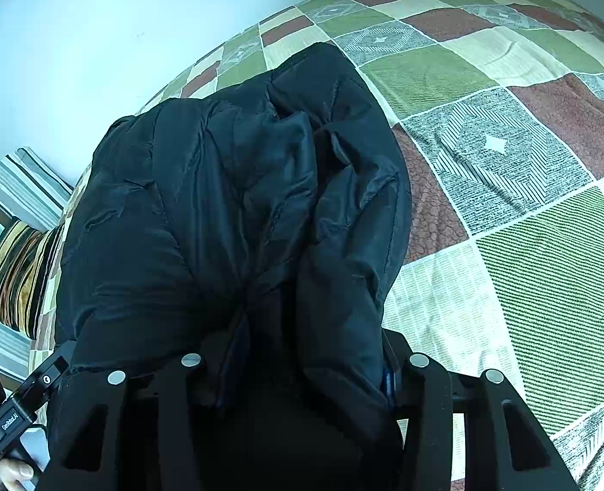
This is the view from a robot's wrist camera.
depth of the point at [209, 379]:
6.7cm
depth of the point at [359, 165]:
11.6cm
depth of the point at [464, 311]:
10.2cm
